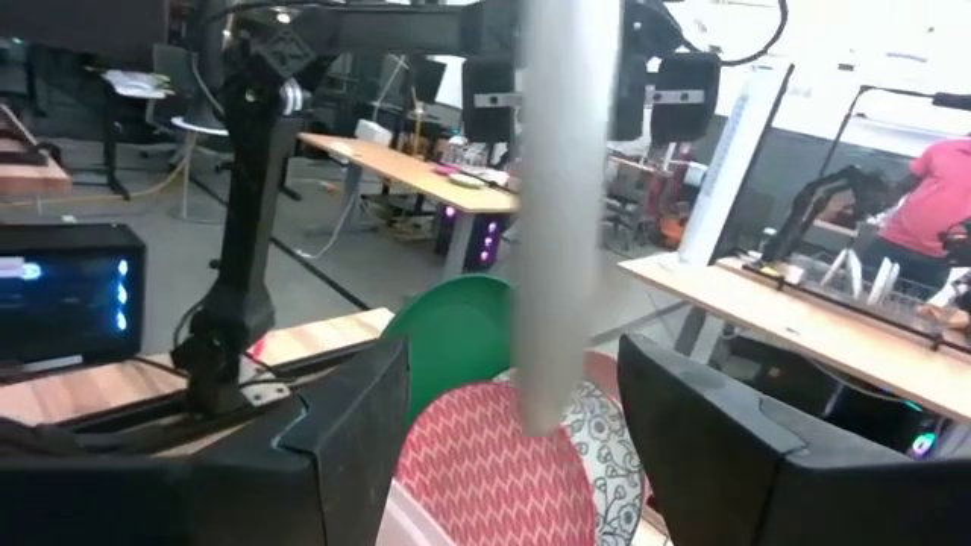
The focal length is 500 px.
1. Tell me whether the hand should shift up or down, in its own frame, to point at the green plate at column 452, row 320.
down
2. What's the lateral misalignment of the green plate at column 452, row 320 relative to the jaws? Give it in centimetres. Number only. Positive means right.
-4.3
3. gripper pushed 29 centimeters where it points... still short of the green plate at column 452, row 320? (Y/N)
Y
